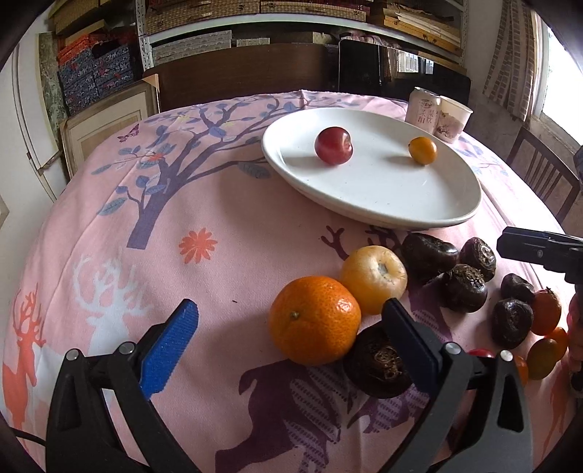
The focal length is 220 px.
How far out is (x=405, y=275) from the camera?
0.389 feet

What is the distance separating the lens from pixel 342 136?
8.03 inches

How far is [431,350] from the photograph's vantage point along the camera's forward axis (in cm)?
6.2

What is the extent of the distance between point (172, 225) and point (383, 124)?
1.033 feet

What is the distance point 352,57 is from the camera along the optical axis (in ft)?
6.26

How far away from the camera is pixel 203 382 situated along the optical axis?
10.2 centimetres

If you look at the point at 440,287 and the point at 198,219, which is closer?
the point at 440,287

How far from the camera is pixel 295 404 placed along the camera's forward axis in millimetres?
97

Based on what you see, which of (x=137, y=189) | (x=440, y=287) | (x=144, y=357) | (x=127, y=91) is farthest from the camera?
(x=127, y=91)

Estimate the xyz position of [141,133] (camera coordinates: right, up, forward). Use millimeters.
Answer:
(-296, 214, 345)

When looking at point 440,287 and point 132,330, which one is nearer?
point 132,330

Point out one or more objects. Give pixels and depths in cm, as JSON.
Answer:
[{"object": "round red plum", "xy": [333, 145], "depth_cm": 20.3}, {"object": "large mandarin orange", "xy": [314, 320], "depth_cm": 9.0}, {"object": "small round orange fruit", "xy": [422, 150], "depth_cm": 23.3}, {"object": "smooth yellow-orange round fruit", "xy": [374, 278], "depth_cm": 11.4}, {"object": "white paper cup", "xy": [452, 120], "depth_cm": 29.1}]

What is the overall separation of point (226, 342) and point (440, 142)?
13.66 inches

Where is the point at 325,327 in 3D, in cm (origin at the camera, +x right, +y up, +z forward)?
(1.6, -3.7, 8.9)

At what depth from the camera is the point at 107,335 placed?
0.361 feet

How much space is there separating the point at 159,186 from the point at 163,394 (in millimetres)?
213

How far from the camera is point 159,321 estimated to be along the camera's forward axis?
0.12 m
